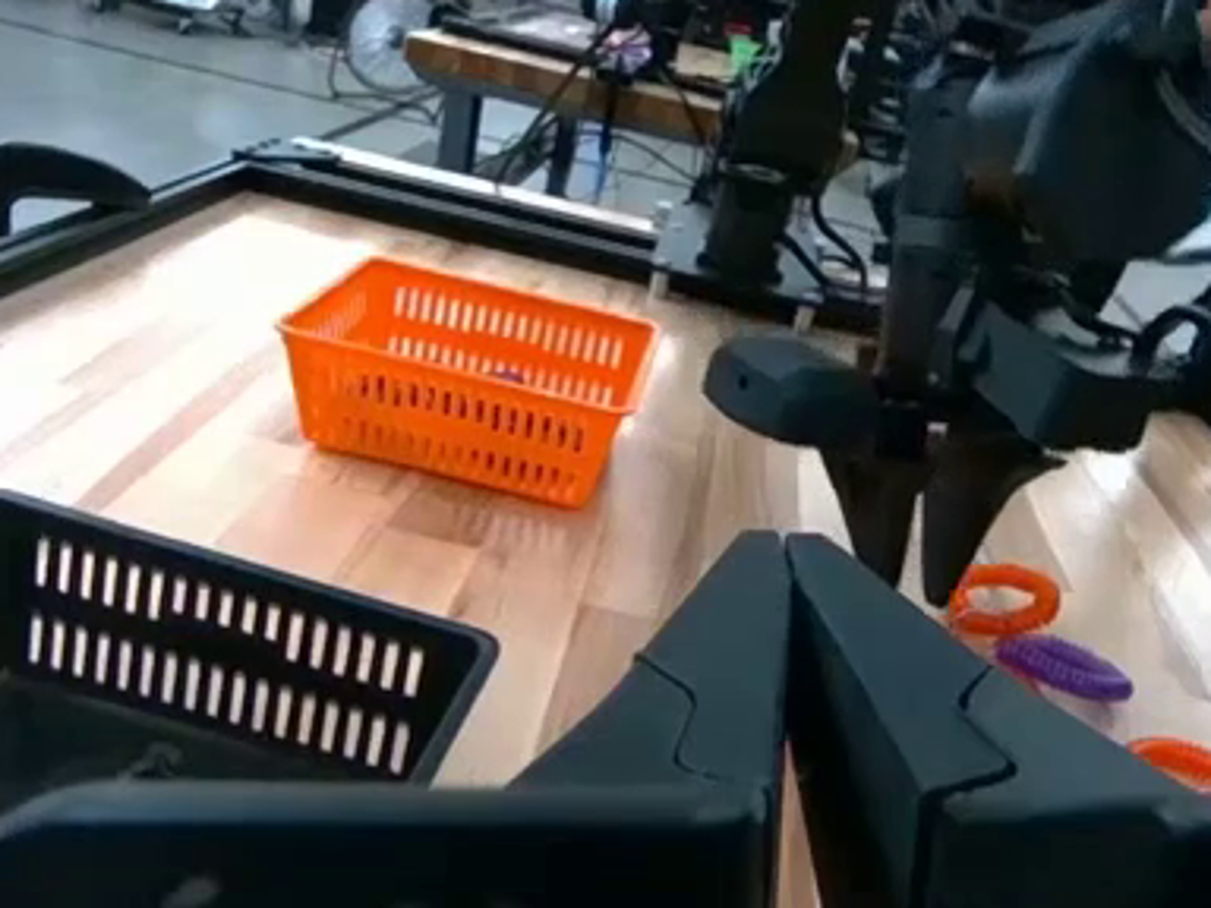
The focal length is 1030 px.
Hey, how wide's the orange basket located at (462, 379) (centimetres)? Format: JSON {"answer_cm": 14}
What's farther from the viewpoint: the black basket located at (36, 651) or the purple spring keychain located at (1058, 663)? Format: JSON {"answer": "purple spring keychain"}
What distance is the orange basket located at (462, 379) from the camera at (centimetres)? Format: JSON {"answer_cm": 42}
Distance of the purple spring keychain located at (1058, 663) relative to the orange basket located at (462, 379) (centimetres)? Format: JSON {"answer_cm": 26}
